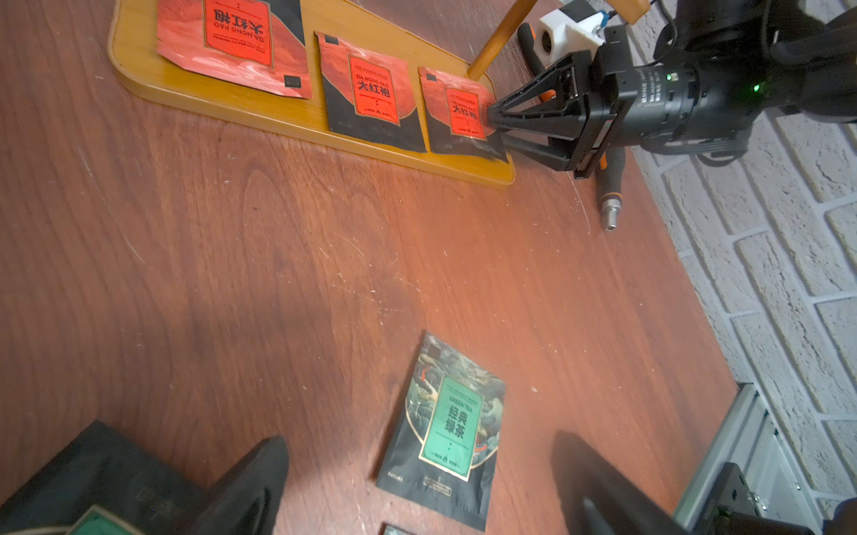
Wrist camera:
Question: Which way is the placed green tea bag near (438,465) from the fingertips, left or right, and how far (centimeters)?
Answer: 1.1 centimeters to the right

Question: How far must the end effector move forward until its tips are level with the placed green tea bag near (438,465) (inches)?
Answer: 2.1 inches

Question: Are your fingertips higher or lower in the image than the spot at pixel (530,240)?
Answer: lower

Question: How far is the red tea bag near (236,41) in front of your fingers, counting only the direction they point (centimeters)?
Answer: 16.6 centimeters

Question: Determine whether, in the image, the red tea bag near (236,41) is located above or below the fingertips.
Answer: above

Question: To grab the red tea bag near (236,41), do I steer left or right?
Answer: left

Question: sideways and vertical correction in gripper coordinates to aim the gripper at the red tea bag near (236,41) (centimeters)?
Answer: 11.5 centimeters to the left / 12.6 centimeters up

